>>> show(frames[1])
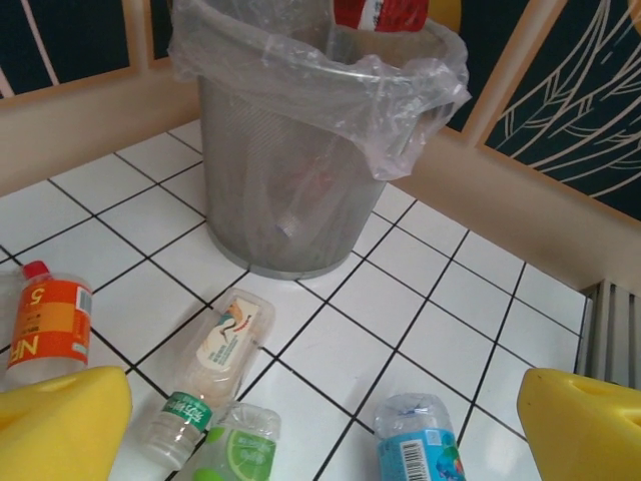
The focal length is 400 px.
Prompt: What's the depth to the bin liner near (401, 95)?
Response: 30.2 centimeters

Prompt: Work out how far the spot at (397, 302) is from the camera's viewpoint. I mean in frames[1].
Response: 51.4 centimeters

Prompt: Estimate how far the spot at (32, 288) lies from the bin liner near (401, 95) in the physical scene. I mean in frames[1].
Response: 36.0 centimeters

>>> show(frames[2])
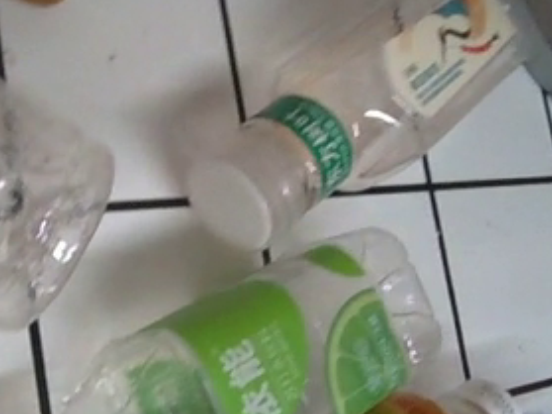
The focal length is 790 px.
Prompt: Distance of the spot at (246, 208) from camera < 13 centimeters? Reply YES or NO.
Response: NO

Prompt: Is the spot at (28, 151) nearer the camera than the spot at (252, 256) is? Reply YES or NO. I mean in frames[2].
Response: YES

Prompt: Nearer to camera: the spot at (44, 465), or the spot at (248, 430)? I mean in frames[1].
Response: the spot at (44, 465)

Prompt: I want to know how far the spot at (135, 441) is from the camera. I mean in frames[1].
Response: 34.2 centimeters

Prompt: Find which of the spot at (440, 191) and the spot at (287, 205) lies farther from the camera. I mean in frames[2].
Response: the spot at (440, 191)

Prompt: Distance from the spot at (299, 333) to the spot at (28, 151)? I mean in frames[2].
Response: 10.0 centimeters

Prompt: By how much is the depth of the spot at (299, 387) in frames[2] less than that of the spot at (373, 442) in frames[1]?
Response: 14.1 centimeters

